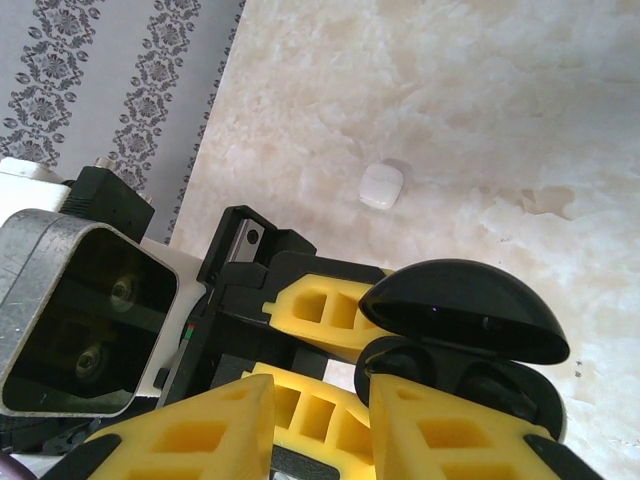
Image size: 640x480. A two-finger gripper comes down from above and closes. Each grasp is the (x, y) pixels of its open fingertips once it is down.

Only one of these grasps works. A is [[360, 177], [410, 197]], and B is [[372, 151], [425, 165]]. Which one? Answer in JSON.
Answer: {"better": "A", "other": "misses"}

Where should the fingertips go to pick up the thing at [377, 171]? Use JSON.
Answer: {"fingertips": [[355, 171], [414, 210]]}

